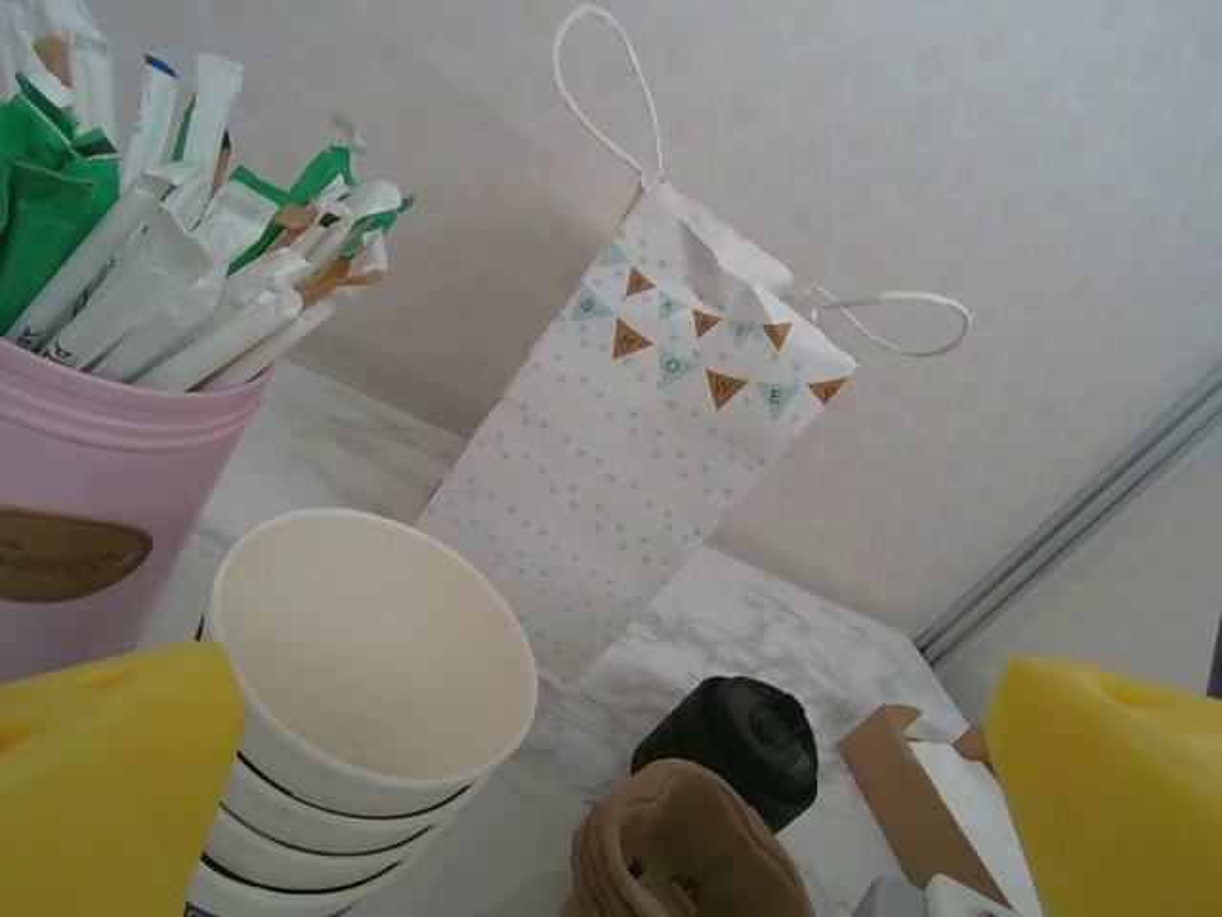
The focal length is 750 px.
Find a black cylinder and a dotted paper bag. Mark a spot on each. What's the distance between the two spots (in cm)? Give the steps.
Black cylinder: pixel (736, 747), depth ≈ 40.1 cm
Dotted paper bag: pixel (650, 440), depth ≈ 32.5 cm
Gap in the image plane ≈ 17.2 cm
Depth gap = 40.1 - 32.5 = 7.6 cm
Total distance = √(gap in the image plane² + depth gap²) = √(17.2² + 7.6²) = 18.8 cm
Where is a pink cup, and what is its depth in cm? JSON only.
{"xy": [96, 497], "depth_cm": 22.7}
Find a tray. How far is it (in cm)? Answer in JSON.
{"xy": [888, 774], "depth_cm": 56.4}
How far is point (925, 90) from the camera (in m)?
0.564
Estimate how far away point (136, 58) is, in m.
0.469
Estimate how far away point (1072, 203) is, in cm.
64.4
